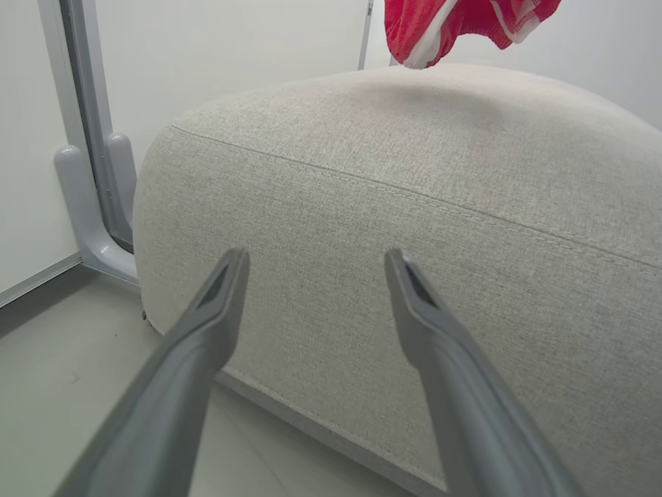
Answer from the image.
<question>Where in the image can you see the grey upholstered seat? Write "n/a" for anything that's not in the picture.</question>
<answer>(445, 200)</answer>
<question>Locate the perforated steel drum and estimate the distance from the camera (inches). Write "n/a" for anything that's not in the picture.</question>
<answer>n/a</answer>
